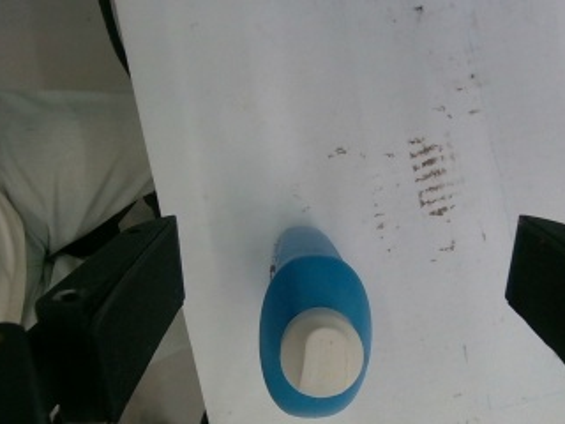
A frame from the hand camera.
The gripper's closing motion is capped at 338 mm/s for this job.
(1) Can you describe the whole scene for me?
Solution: The camera looks down at a white, scuffed surface with a blue bottle with a white cap standing on it. Dark gripper jaws show at the left and right edges. Some pale fabric and the floor can be seen past the surface on the left.
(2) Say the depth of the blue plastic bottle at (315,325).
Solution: 142 millimetres
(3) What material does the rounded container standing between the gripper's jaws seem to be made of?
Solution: It seems to be made of plastic.
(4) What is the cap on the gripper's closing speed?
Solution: 338 mm/s
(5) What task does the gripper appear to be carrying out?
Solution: It seems to be approaching a blue bottle, probably to pick it up.
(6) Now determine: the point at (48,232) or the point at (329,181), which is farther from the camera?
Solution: The point at (48,232)
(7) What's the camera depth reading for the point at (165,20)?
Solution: 336 millimetres
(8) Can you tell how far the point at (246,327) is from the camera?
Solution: 341 millimetres
